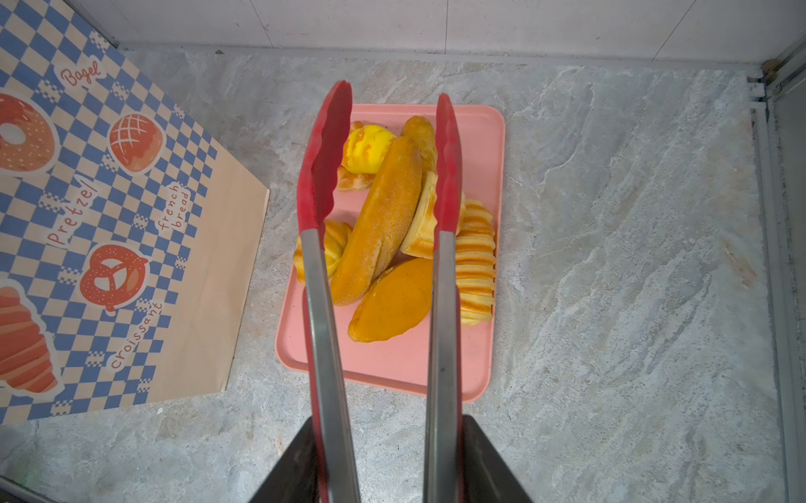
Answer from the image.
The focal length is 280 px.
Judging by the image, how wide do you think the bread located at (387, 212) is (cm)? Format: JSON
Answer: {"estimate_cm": 5.3}
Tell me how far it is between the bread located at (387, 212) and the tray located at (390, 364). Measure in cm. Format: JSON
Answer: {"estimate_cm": 17.2}
